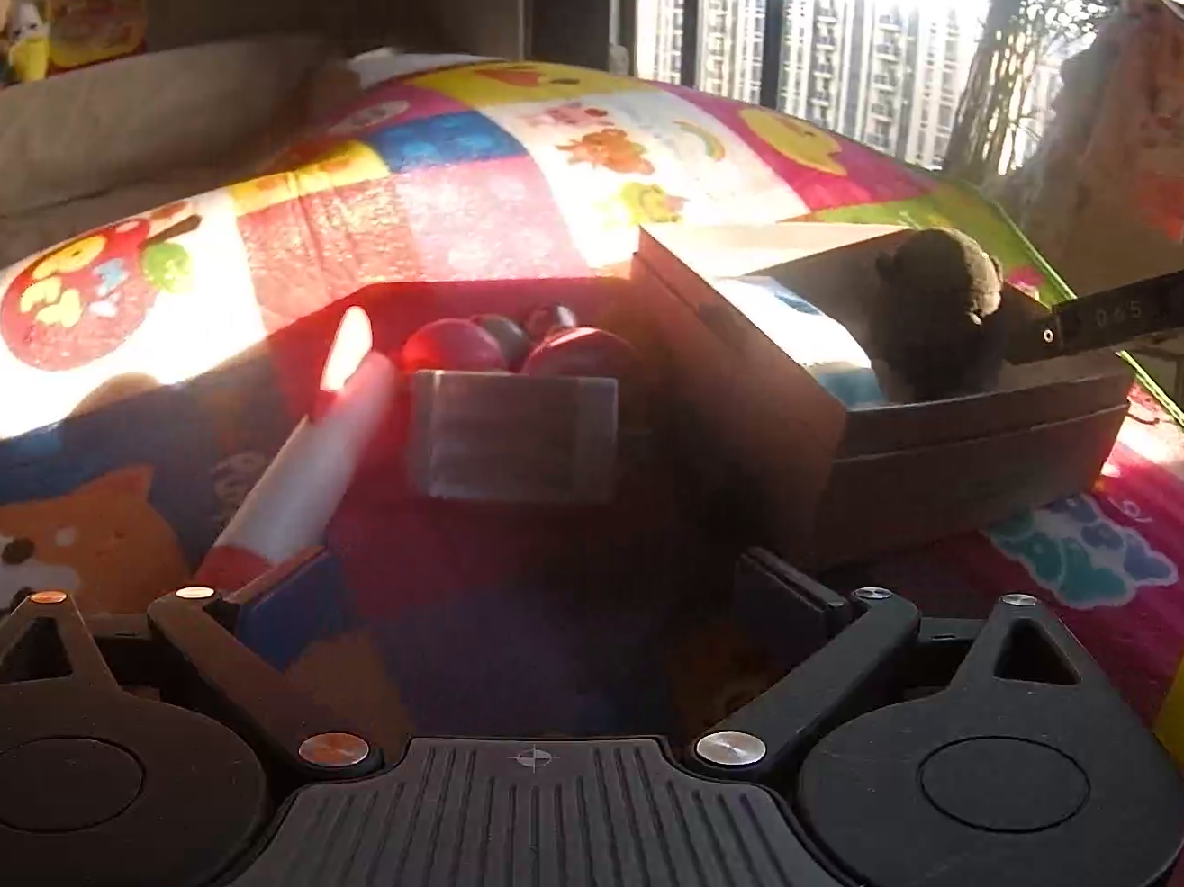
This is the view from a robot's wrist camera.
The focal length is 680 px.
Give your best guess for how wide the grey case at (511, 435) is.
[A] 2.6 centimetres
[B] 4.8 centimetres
[B] 4.8 centimetres

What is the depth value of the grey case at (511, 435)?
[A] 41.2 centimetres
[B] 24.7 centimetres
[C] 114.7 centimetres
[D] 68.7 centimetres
[B] 24.7 centimetres

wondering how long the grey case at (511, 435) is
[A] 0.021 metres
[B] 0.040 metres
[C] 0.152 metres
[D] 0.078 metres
[D] 0.078 metres

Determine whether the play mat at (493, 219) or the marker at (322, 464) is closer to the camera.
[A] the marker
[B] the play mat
[A] the marker

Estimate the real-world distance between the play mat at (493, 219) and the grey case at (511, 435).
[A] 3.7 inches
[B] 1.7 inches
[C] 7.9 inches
[C] 7.9 inches

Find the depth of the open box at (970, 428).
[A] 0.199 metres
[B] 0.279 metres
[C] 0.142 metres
[A] 0.199 metres

